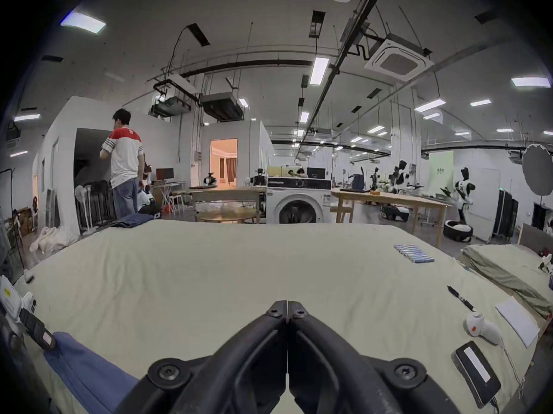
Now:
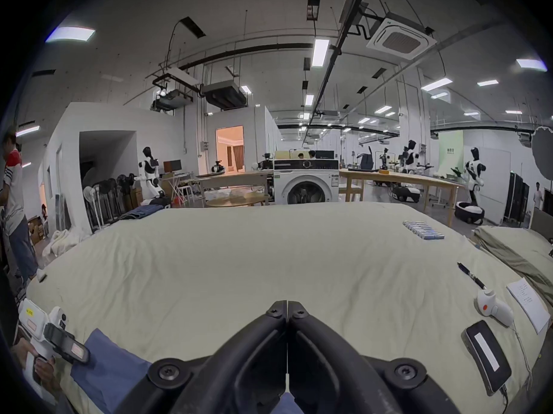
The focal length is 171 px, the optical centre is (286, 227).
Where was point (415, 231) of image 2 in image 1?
[406, 255]
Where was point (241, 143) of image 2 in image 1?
[235, 156]
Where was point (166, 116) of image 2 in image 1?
[163, 122]
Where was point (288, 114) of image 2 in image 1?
[283, 130]
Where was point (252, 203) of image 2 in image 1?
[242, 219]
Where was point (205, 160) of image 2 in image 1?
[198, 170]
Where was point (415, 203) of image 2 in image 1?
[404, 222]
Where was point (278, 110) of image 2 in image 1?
[273, 125]
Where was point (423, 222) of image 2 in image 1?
[413, 245]
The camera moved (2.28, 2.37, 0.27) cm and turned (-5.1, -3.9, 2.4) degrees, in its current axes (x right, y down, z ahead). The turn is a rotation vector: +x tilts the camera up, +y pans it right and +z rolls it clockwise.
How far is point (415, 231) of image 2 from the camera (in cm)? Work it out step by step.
In image 1: (406, 255)
Lens distortion: too large to triangulate
Depth ≈ 57.8 cm
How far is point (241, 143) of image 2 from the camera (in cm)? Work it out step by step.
In image 1: (235, 156)
Lens distortion: too large to triangulate
Depth ≈ 613.7 cm
